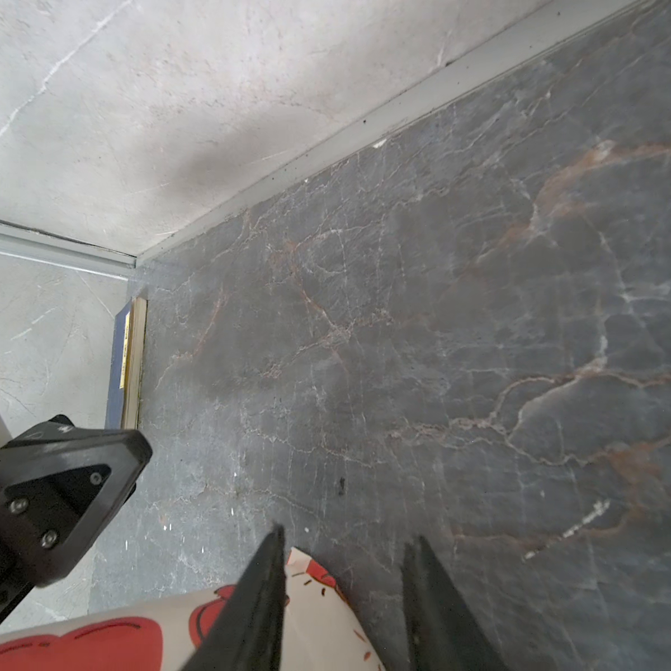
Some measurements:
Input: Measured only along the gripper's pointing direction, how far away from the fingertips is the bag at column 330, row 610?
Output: Approx. 3.5 centimeters.
